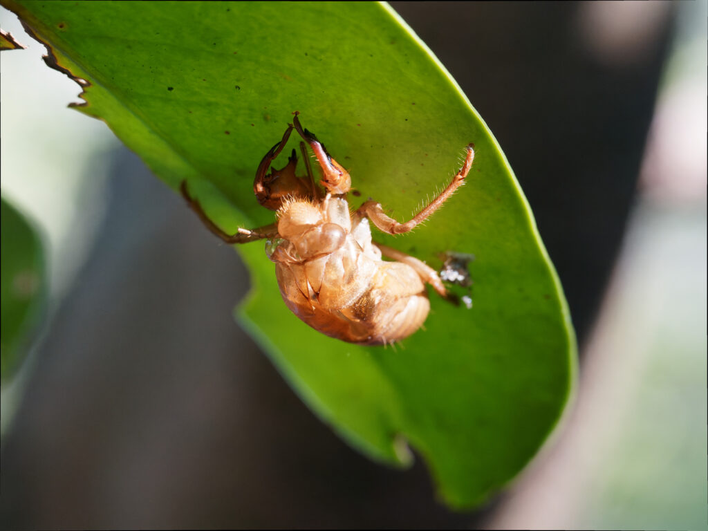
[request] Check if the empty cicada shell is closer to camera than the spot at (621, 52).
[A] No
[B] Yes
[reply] B
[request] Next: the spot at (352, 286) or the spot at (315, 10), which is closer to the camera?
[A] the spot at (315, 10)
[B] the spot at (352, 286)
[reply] A
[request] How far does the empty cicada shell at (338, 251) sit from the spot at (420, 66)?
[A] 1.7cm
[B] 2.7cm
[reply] B
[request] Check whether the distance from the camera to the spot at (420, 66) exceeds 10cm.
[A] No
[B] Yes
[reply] A
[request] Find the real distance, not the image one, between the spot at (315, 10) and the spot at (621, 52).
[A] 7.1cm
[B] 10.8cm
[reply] A
